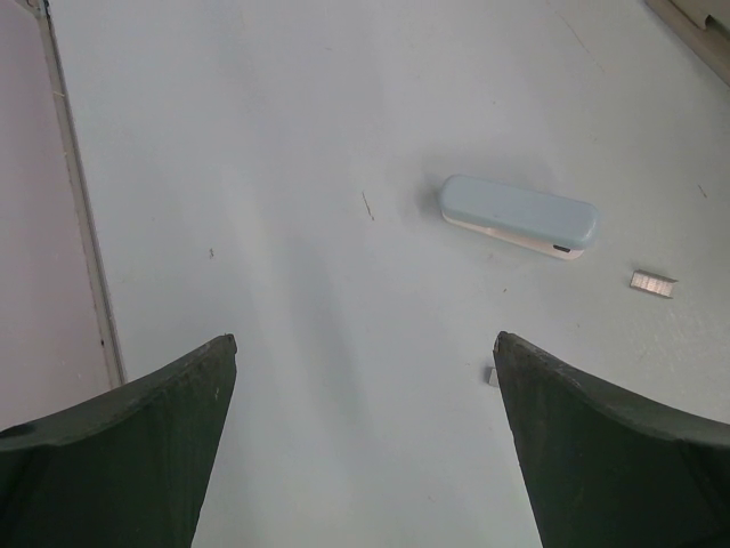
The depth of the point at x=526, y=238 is 0.325 m.
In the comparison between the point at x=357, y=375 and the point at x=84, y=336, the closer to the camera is the point at x=357, y=375.
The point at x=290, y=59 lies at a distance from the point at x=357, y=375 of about 0.277 m.
